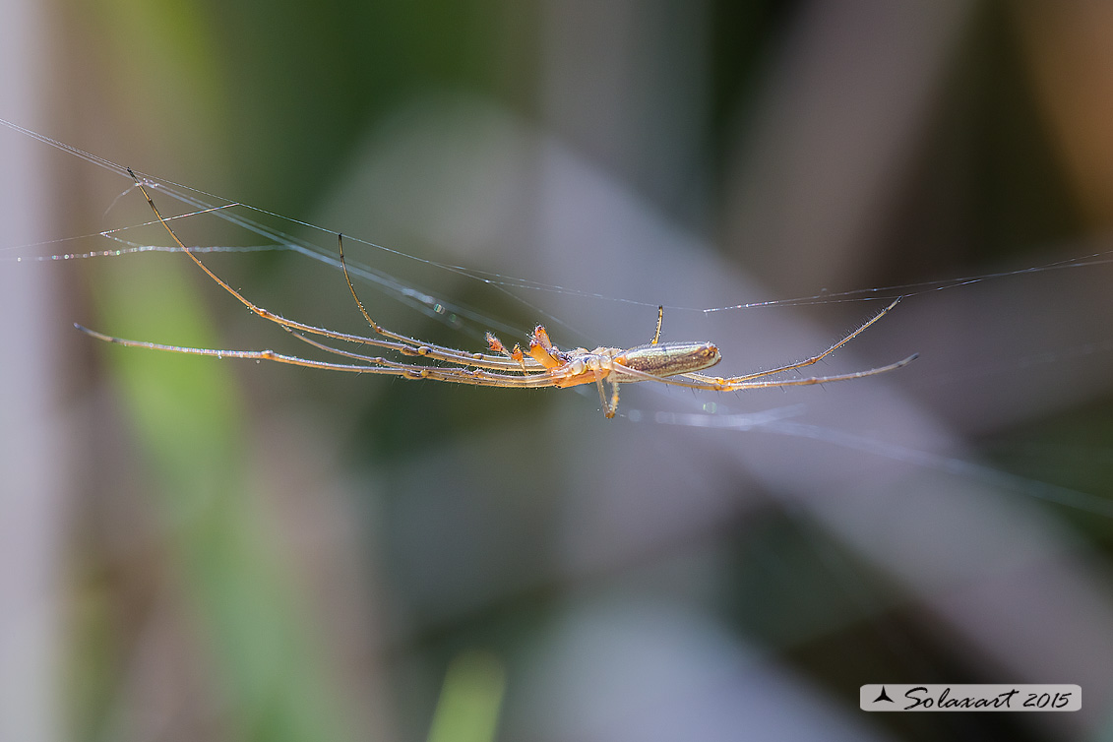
the long-jawed orb weaver spider at (x=509, y=361) distance to camera: 1.8 inches.
distance the long-jawed orb weaver spider at (x=509, y=361) to the spot at pixel (x=70, y=493): 1.5 inches.
est. distance the spot at pixel (x=89, y=615) to the spot at pixel (x=837, y=516): 2.5 inches.
camera-to-spot at pixel (x=70, y=493) distance: 2.1 inches.
